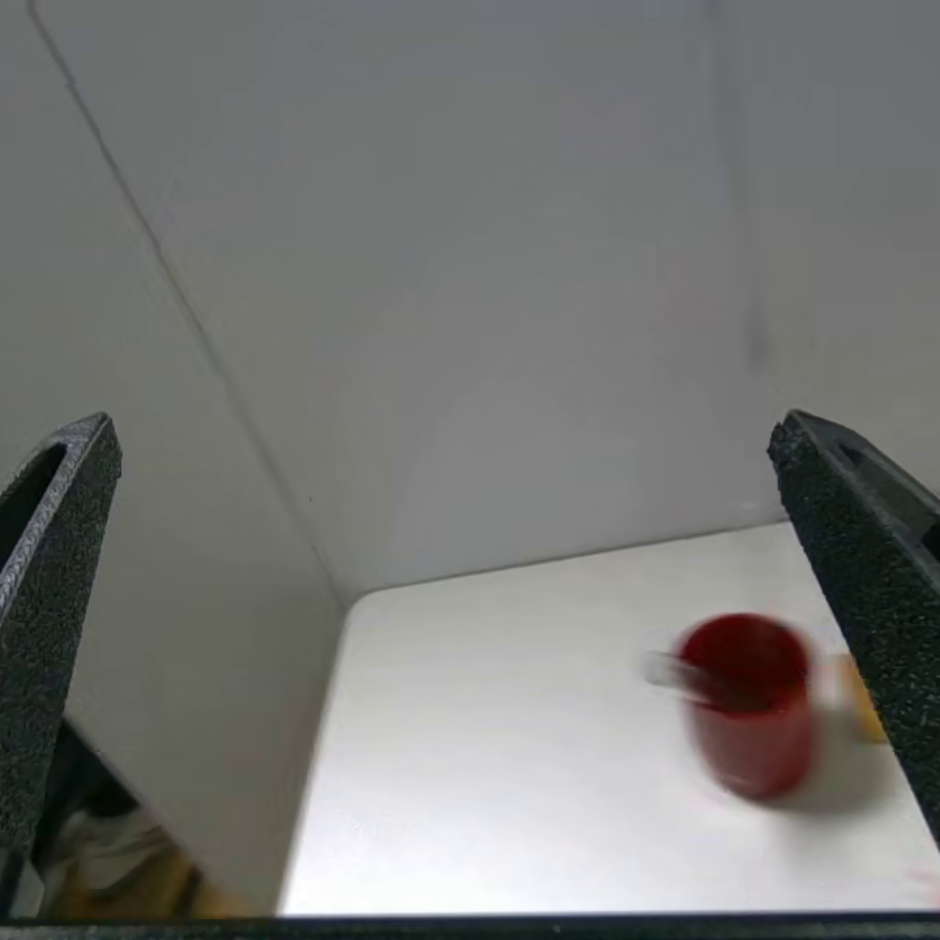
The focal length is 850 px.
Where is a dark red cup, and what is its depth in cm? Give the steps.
Location: (755, 733)
Edge pixels: (734, 614), (772, 796)
Span in the image = sqrt((772 - 734)**2 + (796 - 614)**2) = 186 px
True span ~ 11.1 cm
Depth = focal length * true span / span in the image = 850 * 11.1 / 186 = 50.7 cm
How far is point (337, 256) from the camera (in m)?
0.619
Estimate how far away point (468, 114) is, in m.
0.547
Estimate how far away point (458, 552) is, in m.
0.774
